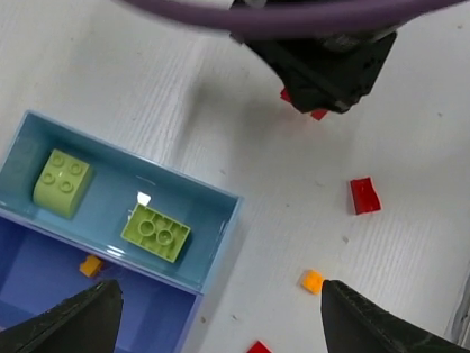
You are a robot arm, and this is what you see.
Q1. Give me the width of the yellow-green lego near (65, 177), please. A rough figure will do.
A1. 4 centimeters

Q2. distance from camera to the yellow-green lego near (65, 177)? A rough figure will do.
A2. 35 centimeters

